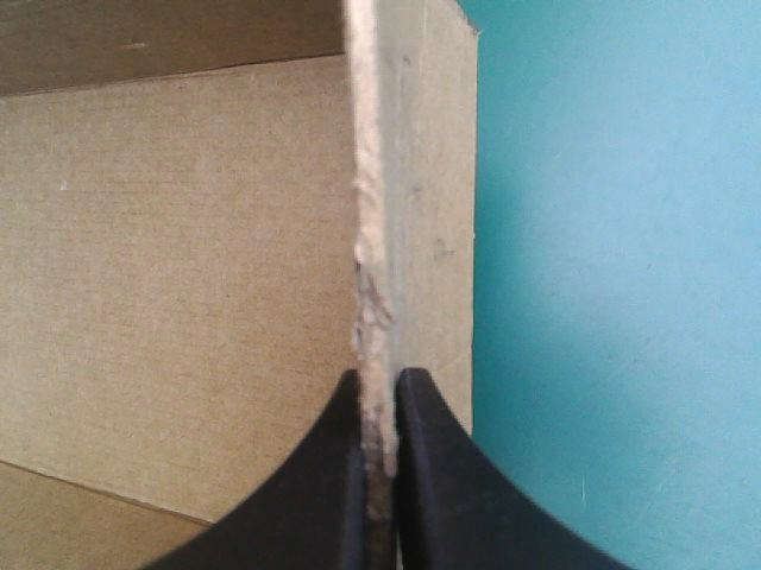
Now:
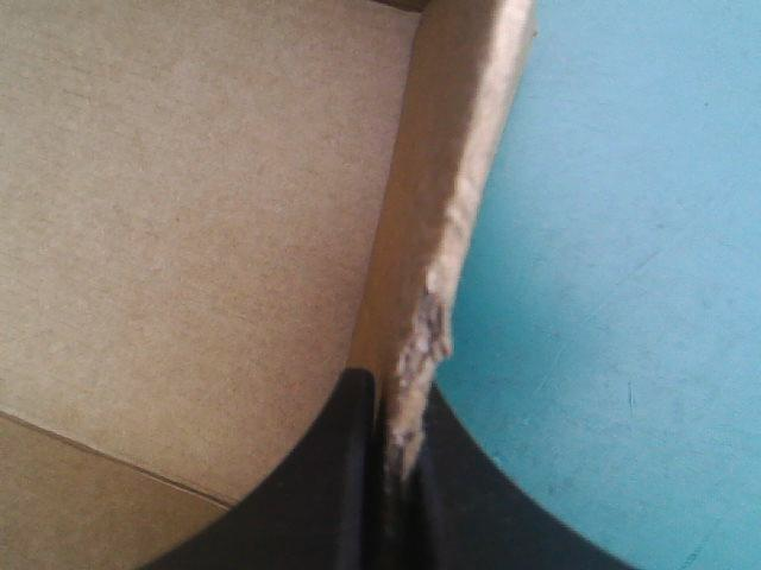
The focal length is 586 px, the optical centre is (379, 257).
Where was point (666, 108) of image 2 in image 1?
[619, 261]
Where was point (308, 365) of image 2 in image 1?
hidden
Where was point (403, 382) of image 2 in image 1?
moved
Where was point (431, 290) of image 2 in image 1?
moved
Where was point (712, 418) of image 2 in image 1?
[649, 513]
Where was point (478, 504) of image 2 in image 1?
on the gripper
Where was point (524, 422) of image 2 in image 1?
hidden
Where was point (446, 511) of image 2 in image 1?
on the gripper
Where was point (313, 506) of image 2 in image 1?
on the gripper
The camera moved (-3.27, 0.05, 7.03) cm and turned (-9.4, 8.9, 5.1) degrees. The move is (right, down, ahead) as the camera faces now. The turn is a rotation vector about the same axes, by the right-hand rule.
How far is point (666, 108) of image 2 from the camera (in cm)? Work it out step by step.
Match in image 1: (619, 261)
Lens distortion: small
Without the rotation = (619, 261) rotated by (9.4, -8.9, -5.1) degrees = (516, 149)
Disparity in x = 516 - 666 = -150 px
Pixels from centre = 516 - 379 = 137 px
Depth = (focal length * move right - pixels from centre * move ahead) / disparity = (586 * (-3.27) - 137 * 7.03) / (-150) = (-1916.22 - 963.11) / (-150) = -2879.33 / (-150) = 19.2 cm
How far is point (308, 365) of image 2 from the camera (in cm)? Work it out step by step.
Match in image 1: hidden, so can't triangulate
Depth by eye ~ 20.6 cm
